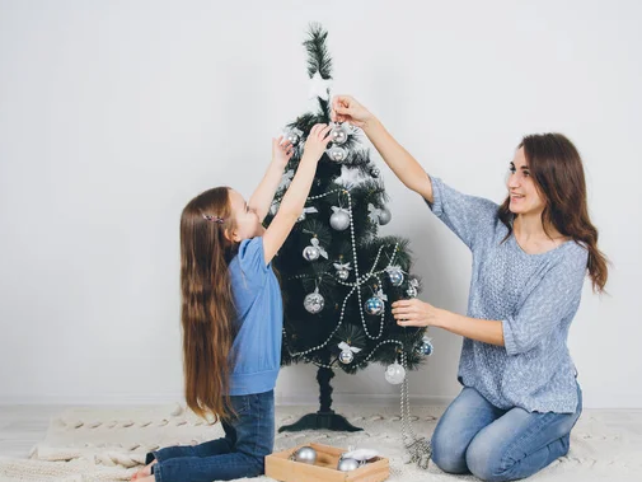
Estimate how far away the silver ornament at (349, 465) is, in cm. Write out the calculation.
Opposite edges: (337, 465), (359, 465)
Real size ≈ 6.0 cm
Size in the image = 359 - 337 = 22 px
Focal length ≈ 730 px
Distance = focal length × real size / size in the image = 730 × 6.0 / 22 = 199.1 cm
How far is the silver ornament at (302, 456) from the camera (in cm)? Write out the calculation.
Opposite edges: (292, 455), (317, 455)
Real size ≈ 6.9 cm
Size in the image = 317 - 292 = 25 px
Distance = focal length × real size / size in the image = 730 × 6.9 / 25 = 201.5 cm
